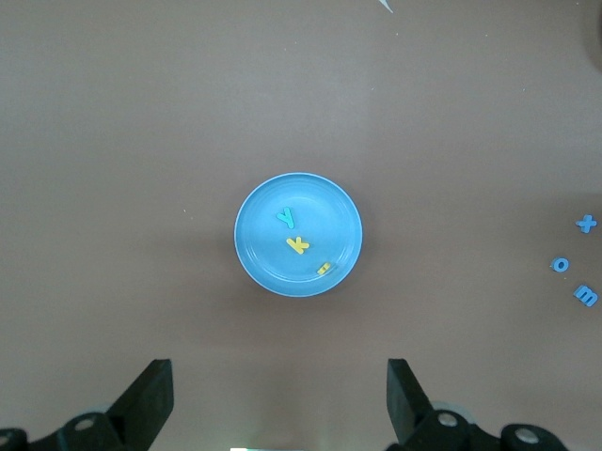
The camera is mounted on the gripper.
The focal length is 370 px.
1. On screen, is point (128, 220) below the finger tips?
No.
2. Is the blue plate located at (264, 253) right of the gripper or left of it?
Left.
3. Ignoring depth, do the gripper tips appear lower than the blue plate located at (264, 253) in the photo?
Yes.
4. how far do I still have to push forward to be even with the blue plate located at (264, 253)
16.6 inches.
